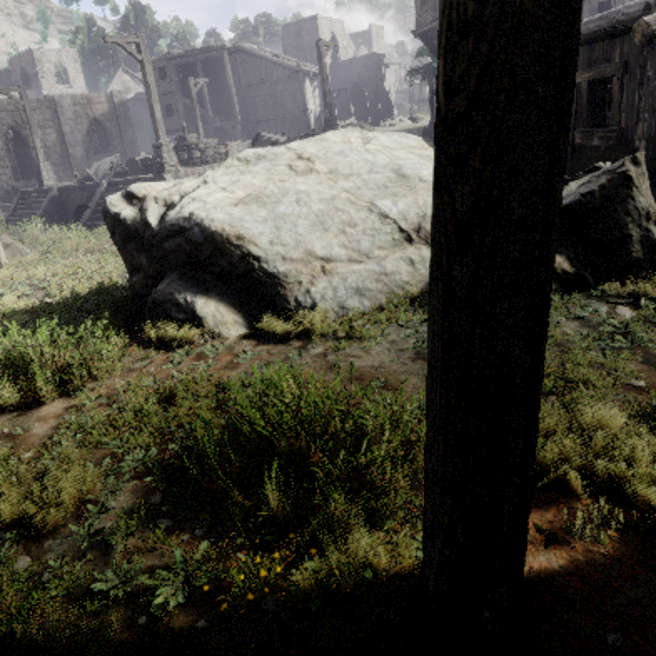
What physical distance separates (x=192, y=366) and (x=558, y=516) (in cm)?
390

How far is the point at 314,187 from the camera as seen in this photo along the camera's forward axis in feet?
25.4

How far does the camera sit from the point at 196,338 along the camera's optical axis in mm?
6590

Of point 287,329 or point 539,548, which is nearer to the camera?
point 539,548

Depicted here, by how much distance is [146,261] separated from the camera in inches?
298

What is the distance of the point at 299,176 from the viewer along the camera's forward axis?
8254 mm

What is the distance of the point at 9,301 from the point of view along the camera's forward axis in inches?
369

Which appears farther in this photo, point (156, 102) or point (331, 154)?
point (156, 102)

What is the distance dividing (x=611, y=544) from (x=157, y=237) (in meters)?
6.17

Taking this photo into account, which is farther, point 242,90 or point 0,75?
point 0,75

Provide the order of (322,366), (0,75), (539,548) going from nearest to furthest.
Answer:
1. (539,548)
2. (322,366)
3. (0,75)

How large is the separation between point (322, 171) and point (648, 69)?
583cm

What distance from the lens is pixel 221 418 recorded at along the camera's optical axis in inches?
175

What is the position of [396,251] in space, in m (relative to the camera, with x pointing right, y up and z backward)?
(0.93, 1.07, -7.39)

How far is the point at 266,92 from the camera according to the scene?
4069cm

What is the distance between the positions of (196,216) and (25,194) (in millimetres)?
22378

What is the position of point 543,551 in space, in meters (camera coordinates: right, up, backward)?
(1.15, -1.19, -3.07)

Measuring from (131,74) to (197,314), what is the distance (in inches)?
2556

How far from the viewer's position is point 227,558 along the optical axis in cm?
327

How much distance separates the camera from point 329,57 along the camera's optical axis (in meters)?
52.4

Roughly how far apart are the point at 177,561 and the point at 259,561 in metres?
0.48

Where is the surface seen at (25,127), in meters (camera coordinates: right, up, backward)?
(-22.50, 14.89, -37.26)

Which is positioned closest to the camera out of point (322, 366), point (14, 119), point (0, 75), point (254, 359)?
point (322, 366)
